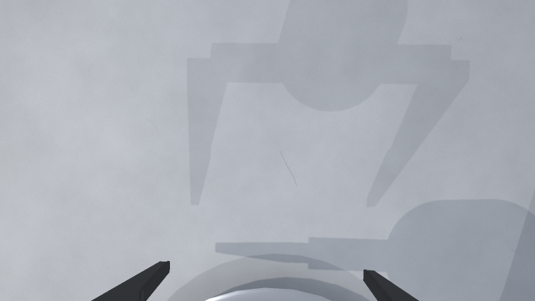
lateral correction for the spot at pixel x=352, y=71: Right.
shift to point the fingers at the spot at pixel x=455, y=80: Right by 5 inches, then up by 5 inches.
sideways and up-down fingertip shift to the spot at pixel x=233, y=15: Left by 1 inch, then up by 6 inches.
Own-frame vertical TCP shift toward the spot at pixel x=352, y=71: Up.
